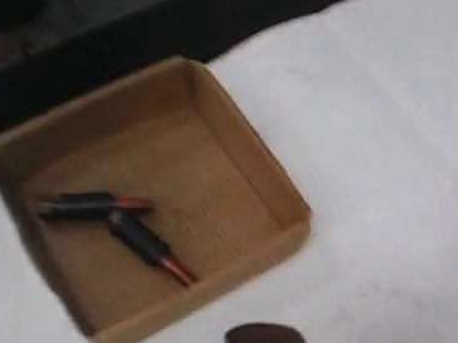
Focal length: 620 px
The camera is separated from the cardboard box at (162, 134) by 0.465 m.
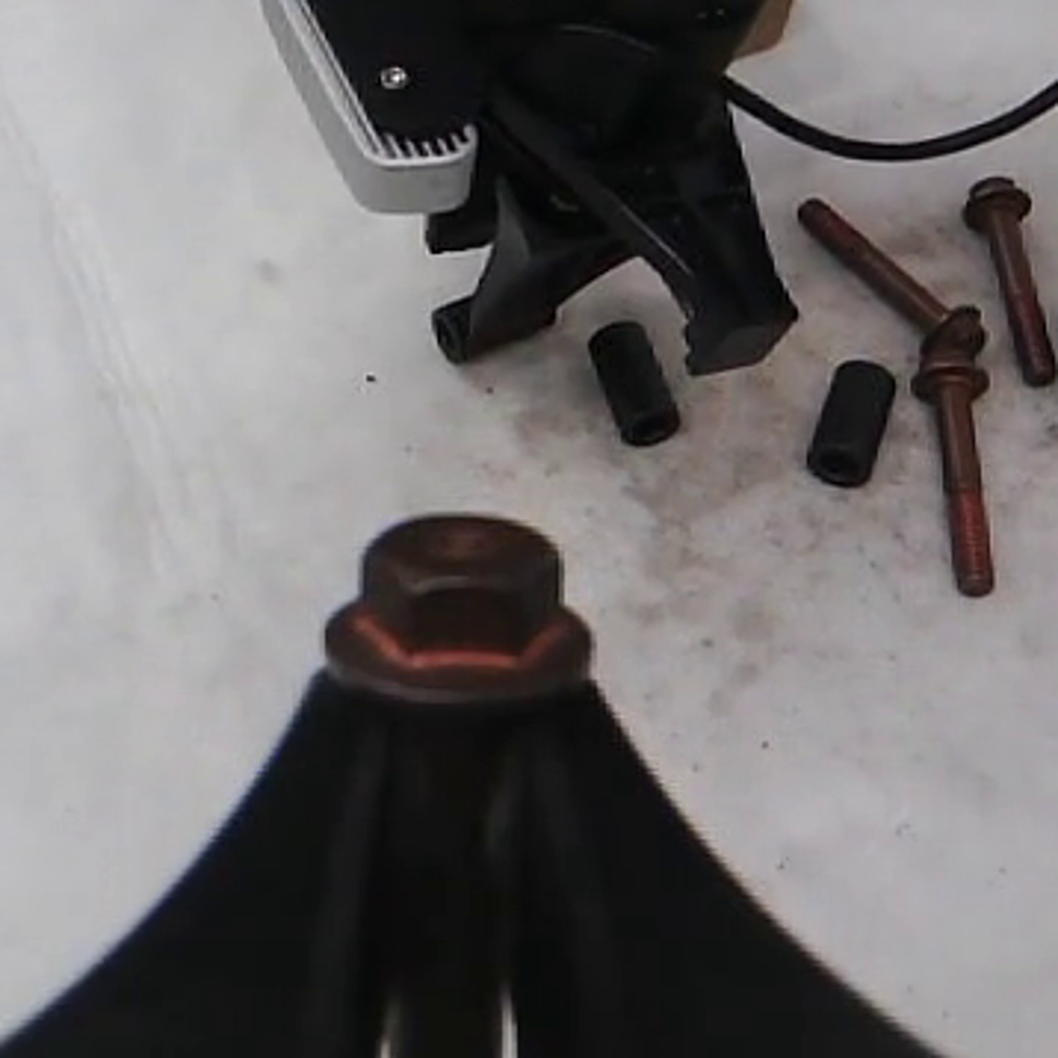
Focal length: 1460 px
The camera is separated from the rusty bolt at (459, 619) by 0.103 m.
